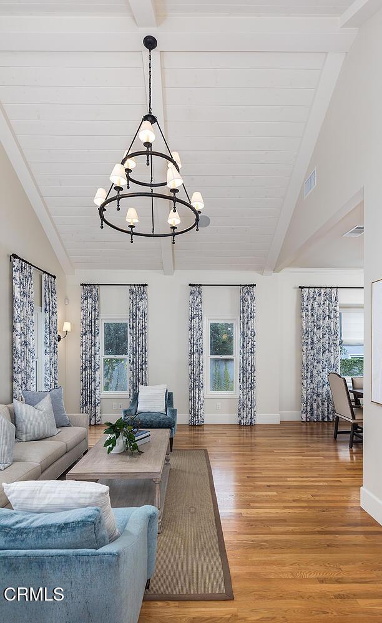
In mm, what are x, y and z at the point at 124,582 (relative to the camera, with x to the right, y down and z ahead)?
(-277, 1135, 1682)

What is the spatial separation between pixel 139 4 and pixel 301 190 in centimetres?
304

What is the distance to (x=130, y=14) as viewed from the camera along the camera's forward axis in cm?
361

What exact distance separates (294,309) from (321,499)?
4452 mm

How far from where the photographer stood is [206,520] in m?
3.39

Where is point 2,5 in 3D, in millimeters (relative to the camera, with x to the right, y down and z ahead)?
(-1654, -2682, 3529)

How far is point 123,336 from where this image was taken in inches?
296

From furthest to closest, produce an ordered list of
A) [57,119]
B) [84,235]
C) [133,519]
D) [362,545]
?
[84,235] → [57,119] → [362,545] → [133,519]

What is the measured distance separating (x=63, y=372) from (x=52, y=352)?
1005mm

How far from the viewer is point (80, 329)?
24.1 ft

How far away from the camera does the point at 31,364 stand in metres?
5.30

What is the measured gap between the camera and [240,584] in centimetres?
252

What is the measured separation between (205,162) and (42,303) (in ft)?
10.3

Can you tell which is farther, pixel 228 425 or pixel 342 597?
pixel 228 425

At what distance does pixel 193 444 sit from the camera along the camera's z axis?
19.2 feet

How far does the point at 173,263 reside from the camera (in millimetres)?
7180

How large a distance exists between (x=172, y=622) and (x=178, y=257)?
551cm

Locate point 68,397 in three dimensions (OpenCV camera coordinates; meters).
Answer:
(-2.21, 1.55, 7.26)

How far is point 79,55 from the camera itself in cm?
404

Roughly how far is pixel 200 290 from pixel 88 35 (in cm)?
438

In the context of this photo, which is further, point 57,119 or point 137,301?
point 137,301

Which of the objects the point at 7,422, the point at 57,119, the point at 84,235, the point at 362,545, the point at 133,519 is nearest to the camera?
the point at 133,519
